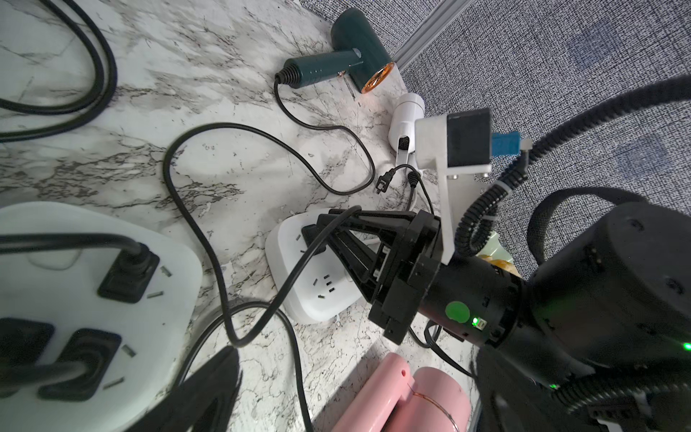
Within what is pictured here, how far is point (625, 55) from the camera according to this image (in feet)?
1.488

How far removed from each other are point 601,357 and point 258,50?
0.402 metres

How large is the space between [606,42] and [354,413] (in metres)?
0.728

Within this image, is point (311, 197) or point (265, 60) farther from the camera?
point (265, 60)

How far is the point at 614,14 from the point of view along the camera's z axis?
0.453 meters

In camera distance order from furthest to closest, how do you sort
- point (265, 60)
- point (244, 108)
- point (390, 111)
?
point (390, 111), point (265, 60), point (244, 108)

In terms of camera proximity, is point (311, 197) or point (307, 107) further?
point (307, 107)

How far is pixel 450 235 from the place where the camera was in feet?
0.498

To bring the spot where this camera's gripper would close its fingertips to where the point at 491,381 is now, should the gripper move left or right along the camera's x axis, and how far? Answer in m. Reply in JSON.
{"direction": "right", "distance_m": 0.045}

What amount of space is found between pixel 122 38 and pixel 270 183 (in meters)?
0.156

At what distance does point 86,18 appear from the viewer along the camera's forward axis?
183 millimetres

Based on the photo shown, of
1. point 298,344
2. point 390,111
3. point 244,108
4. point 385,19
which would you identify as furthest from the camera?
point 385,19

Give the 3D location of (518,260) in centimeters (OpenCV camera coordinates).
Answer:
(43.2, 9.8, 62.9)

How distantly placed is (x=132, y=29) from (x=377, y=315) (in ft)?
0.975

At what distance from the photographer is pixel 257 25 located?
324mm

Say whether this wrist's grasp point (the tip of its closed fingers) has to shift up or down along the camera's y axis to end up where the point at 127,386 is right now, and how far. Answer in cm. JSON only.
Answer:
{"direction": "down", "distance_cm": 2.7}

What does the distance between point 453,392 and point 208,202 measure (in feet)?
0.957

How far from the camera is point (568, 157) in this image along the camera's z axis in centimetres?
53.3

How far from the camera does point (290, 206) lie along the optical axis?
10.34 inches

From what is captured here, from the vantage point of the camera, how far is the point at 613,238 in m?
0.094

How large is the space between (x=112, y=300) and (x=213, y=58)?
238 mm

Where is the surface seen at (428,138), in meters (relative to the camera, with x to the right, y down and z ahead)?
(0.045, -0.046, 0.144)

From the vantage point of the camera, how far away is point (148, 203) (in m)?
0.174

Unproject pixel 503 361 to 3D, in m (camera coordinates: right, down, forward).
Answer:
(0.050, 0.044, 0.080)

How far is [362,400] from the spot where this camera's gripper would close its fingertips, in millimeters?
164

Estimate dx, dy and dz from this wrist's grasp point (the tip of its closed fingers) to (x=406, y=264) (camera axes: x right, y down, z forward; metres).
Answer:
(0.034, -0.024, 0.057)

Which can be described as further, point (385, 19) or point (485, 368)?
point (385, 19)
